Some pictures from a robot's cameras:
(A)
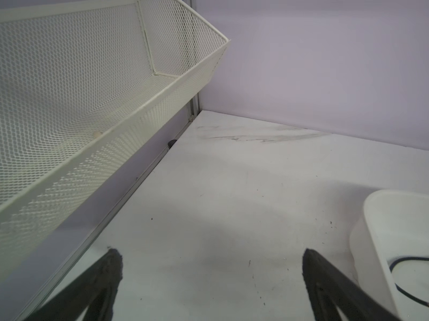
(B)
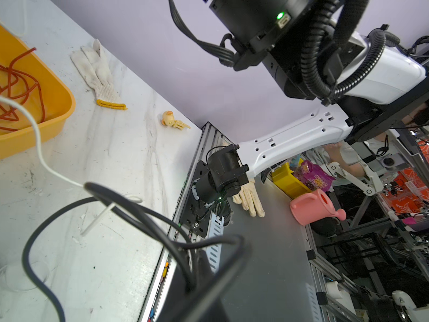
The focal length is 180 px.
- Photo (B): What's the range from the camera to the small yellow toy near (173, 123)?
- The small yellow toy near (173, 123) sits about 0.501 metres away.
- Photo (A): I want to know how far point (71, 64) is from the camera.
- The camera is 0.189 metres from point (71, 64).
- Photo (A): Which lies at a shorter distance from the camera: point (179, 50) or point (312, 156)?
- Point (179, 50), it seems.
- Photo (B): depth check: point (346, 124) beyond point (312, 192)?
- no
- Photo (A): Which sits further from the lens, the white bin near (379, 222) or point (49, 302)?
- The white bin near (379, 222) is farther.
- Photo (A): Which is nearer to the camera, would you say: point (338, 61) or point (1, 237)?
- Point (1, 237), it seems.
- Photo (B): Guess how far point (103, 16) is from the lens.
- Approximately 0.521 metres.
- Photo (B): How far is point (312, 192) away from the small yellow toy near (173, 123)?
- 0.579 metres
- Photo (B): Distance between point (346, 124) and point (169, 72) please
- Just about 0.515 metres.
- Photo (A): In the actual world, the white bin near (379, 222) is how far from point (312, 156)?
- Estimated: 0.146 metres.
